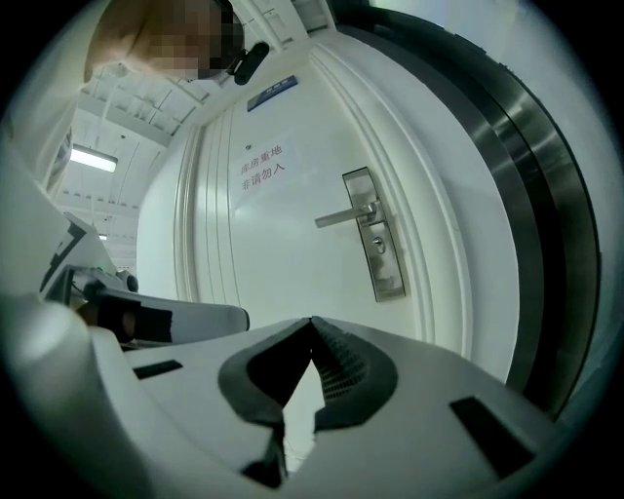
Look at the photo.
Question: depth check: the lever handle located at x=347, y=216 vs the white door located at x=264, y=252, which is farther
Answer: white door

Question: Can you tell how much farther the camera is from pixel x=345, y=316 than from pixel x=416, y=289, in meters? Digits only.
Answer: 0.075

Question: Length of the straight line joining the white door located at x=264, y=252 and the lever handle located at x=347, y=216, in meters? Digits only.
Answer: 0.272

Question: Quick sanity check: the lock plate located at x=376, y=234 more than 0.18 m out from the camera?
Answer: yes

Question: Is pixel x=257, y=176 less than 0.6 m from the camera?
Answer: yes

